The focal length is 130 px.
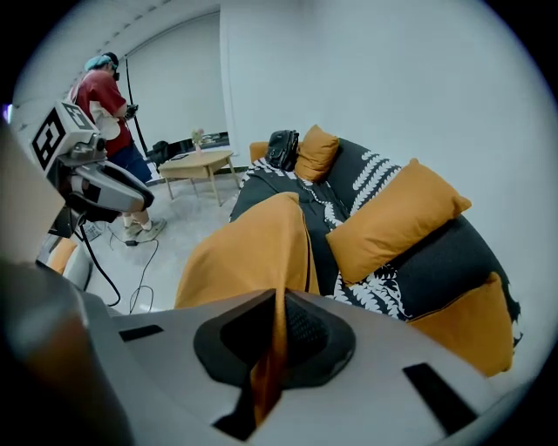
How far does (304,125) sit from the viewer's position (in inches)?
52.23

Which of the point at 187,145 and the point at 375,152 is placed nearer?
the point at 375,152

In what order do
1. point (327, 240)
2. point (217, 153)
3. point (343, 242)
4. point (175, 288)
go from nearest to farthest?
point (343, 242) → point (327, 240) → point (175, 288) → point (217, 153)

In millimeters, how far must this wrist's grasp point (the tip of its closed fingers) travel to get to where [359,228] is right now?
290

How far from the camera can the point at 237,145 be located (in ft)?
5.36

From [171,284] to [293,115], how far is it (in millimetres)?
2024

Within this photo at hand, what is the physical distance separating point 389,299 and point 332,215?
36.1cm

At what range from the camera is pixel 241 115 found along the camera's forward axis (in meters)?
1.36

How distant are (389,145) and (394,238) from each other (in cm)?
41.8

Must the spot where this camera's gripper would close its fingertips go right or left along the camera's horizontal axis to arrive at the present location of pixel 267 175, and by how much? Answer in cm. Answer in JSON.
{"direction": "left", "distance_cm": 8.1}

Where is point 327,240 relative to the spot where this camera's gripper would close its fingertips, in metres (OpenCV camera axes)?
(0.175, 0.006, 0.343)

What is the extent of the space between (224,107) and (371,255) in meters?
2.22

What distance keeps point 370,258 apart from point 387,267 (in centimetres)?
11.9

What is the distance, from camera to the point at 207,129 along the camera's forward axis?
1.55 m

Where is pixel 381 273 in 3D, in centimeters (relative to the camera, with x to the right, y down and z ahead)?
(29.6, 14.3, 31.6)

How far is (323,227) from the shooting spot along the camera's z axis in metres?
0.50

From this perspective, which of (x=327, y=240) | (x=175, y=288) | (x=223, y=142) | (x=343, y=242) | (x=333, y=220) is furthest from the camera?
(x=223, y=142)

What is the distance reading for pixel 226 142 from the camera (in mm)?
1716

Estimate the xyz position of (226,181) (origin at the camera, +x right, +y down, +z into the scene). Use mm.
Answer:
(-741, -588, 1693)

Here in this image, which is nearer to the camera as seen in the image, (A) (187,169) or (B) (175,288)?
(B) (175,288)

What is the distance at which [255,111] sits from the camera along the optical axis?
4.346 feet

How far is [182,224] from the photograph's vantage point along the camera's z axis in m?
1.08

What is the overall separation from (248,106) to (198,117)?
0.82 meters

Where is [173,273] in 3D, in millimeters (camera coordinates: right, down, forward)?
(-726, 333, 719)

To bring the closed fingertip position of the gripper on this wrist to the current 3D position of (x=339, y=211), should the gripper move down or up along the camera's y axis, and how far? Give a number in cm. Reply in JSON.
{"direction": "up", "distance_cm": 11.0}

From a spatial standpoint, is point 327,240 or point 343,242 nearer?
point 343,242

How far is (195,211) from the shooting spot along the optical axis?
4.002 feet
